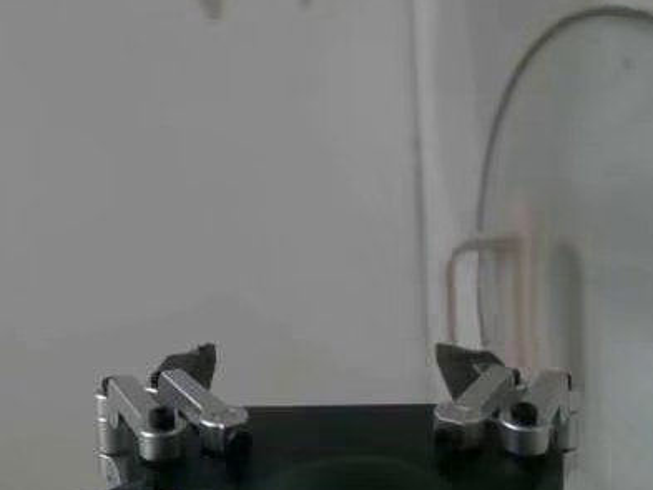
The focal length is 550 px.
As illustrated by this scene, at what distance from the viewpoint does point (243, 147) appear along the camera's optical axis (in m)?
0.629

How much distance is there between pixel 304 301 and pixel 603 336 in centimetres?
41.7

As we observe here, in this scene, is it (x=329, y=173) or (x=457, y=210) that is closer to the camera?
(x=457, y=210)

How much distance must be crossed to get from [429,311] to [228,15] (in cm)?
41.1

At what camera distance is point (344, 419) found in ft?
0.556

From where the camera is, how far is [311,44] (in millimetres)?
622

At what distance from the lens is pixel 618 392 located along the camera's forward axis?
24.9 cm

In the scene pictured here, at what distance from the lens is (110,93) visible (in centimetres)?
61.4

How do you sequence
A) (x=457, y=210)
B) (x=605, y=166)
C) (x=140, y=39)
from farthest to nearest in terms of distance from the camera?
(x=140, y=39), (x=457, y=210), (x=605, y=166)

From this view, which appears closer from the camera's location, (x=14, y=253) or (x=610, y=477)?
(x=610, y=477)

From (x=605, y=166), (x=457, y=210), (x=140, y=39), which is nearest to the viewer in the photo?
(x=605, y=166)

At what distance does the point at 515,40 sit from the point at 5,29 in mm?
573

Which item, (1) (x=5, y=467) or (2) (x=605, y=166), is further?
(1) (x=5, y=467)

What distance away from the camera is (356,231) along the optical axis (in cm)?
64.0

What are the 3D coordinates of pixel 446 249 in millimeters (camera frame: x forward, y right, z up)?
(546, 117, -4)

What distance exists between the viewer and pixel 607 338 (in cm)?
25.5

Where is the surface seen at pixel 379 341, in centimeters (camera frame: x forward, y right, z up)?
(65.1, 6.1, -11.3)

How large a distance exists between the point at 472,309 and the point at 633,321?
0.236 meters

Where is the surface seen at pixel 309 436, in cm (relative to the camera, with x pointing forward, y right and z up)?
(16.3, -0.5, -5.6)

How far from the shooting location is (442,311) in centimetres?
56.9

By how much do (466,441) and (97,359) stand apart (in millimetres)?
580

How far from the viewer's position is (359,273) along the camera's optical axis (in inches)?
25.36

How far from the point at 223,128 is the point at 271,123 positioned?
0.185 ft
